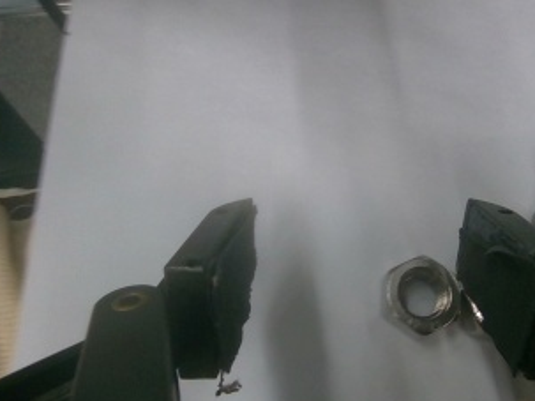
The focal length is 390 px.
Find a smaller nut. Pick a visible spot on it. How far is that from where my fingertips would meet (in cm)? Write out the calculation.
Where the fingertips would meet: pixel (349, 234), depth ~ 11.2 cm
Smaller nut: pixel (419, 271), depth ~ 11.8 cm
Ahead = object depth - fingertip depth = 11.8 - 11.2 = 0.6 cm
Right of the fingertips ~ 2.2 cm
Down from the fingertips ~ 1.2 cm
Distance = sqrt(ahead**2 + right**2 + down**2) = sqrt(0.6**2 + 2.2**2 + 1.2**2) = 2.6 cm
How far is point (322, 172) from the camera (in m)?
0.138
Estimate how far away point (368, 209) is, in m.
0.132
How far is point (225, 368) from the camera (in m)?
0.076
